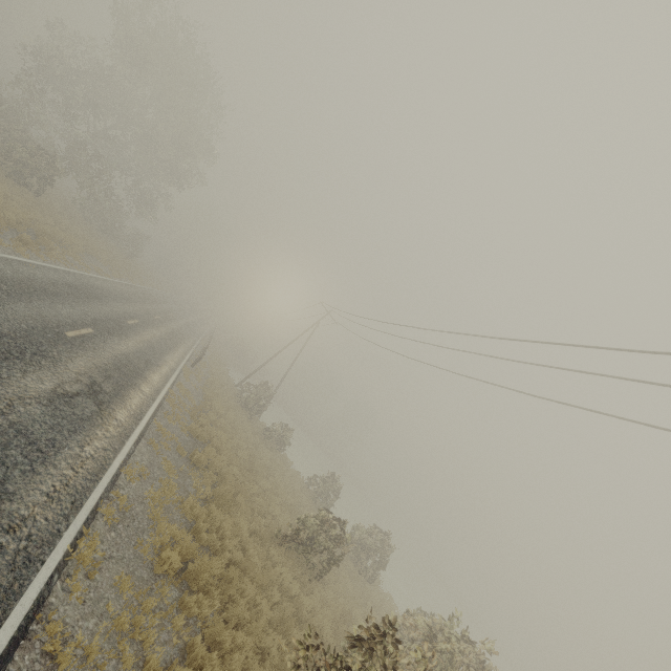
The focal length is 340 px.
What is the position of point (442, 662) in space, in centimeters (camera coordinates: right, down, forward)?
(289, 879, 903)

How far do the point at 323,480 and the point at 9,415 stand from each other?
20033 millimetres

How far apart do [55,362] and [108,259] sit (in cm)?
2449

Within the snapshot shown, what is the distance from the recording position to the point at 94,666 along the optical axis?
15.3 feet

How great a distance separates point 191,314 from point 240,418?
30958 millimetres

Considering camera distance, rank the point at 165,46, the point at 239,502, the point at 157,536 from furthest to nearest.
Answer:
the point at 165,46 > the point at 239,502 > the point at 157,536

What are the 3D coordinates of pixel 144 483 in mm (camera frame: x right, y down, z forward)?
(-5004, 3880, 8773)

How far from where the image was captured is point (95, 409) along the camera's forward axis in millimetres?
9070

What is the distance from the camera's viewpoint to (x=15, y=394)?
22.6 feet

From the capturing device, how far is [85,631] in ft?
16.0

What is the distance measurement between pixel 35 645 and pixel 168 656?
7.52 ft

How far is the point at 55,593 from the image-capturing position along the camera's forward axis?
4.89 meters

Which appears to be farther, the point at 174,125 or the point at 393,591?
the point at 174,125

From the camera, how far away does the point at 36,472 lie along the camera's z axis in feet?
19.5

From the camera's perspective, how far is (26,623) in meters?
4.27

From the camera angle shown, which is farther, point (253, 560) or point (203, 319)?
point (203, 319)

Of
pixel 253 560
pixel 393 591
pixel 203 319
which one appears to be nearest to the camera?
pixel 253 560

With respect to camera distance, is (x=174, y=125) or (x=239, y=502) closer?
(x=239, y=502)

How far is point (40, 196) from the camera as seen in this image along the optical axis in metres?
24.1

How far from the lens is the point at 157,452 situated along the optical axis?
10.5 meters
